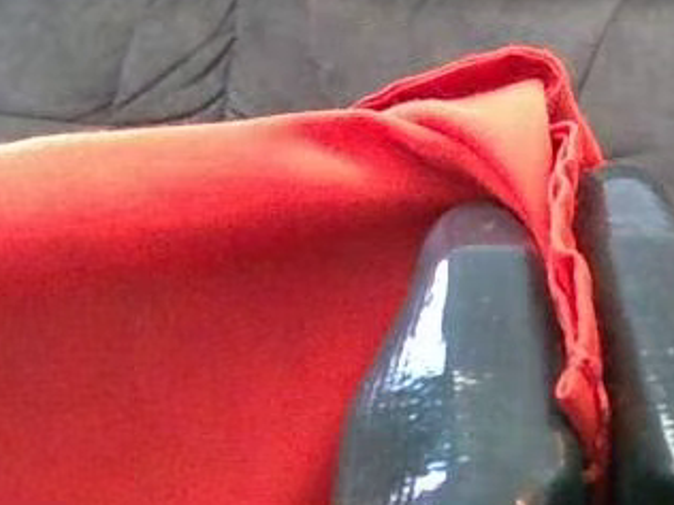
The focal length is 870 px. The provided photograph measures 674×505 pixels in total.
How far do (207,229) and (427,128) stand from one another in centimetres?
2.5

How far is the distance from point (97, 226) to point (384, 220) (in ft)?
0.098

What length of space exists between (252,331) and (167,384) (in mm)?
12

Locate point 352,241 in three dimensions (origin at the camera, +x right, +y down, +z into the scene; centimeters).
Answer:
(0.2, -0.1, 9.0)

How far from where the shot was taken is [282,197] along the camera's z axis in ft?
0.293

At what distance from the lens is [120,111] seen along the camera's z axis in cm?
101.6

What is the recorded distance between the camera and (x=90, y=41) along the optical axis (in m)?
1.016

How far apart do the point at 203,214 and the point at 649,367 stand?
1.95 inches

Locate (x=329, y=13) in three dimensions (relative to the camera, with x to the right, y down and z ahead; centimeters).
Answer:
(-0.7, -24.2, 88.4)

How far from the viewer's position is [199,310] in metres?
0.095

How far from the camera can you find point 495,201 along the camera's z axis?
78 mm

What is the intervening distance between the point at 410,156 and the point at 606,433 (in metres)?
0.037

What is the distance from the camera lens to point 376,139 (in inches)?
3.46

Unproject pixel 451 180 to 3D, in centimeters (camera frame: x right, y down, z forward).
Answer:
(1.1, -0.7, 8.4)

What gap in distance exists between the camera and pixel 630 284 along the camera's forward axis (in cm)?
6.4

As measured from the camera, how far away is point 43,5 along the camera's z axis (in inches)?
40.84

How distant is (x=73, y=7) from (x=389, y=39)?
0.399 meters

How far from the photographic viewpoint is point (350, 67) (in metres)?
0.874
